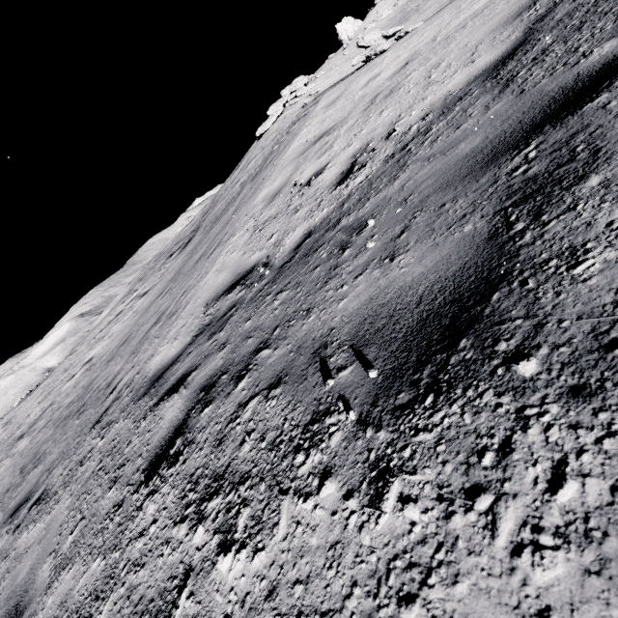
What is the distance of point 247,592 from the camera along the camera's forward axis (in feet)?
3.43

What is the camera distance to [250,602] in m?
1.01

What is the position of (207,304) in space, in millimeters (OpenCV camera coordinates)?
(-1646, -70, 4992)

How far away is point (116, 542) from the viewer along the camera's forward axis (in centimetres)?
202

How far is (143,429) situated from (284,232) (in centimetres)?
318

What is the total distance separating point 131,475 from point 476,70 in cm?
586

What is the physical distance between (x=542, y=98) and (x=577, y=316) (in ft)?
6.58

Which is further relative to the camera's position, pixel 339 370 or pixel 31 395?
pixel 31 395

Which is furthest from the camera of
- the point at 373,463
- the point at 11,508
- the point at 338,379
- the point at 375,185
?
the point at 11,508

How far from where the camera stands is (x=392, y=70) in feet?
23.0

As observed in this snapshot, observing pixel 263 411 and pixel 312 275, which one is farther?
pixel 312 275

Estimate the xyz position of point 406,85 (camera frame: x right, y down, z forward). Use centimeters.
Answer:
(166, -382, 528)

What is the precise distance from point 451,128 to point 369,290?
7.43 ft

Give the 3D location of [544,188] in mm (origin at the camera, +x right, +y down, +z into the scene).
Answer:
(1023, -523, 1345)

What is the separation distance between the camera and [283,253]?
430 centimetres

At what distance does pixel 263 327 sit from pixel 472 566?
2.17 meters

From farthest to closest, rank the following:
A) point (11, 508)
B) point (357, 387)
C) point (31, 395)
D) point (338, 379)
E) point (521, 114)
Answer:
1. point (31, 395)
2. point (11, 508)
3. point (521, 114)
4. point (338, 379)
5. point (357, 387)

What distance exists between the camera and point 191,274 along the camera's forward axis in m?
8.07

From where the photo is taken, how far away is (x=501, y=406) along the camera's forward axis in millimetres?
819

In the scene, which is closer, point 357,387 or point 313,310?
point 357,387

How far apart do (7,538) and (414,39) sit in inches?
502

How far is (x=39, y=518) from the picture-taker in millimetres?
4184

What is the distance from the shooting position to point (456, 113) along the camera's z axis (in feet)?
10.7
